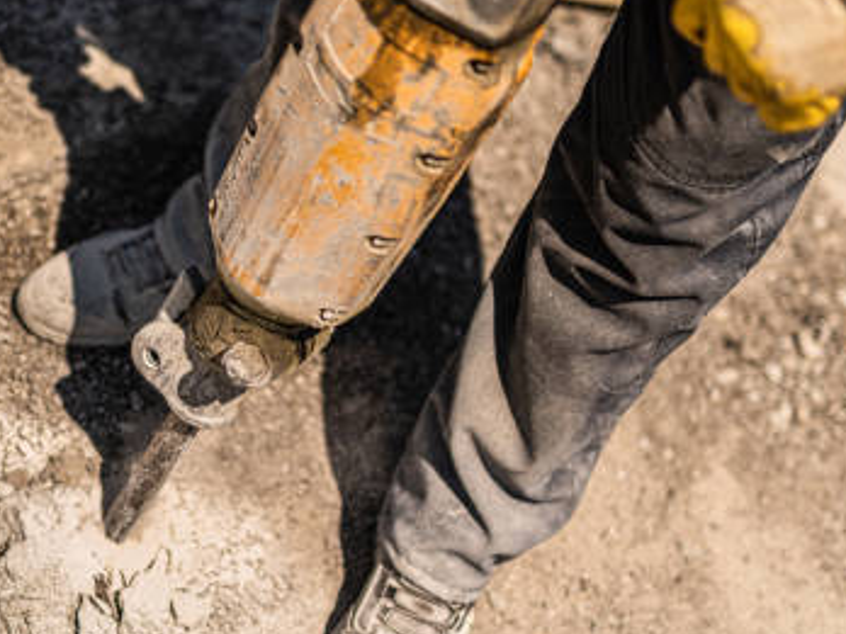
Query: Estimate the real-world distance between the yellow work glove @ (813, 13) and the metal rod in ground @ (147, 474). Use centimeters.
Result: 74.7 centimeters.
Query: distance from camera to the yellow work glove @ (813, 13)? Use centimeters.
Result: 101.0 centimeters.
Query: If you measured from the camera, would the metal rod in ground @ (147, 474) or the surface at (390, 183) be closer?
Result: The surface at (390, 183).
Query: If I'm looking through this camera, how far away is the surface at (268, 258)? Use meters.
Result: 1.208 meters.
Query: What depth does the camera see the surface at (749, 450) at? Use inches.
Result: 73.1 inches.
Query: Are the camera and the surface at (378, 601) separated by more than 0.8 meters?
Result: Yes.
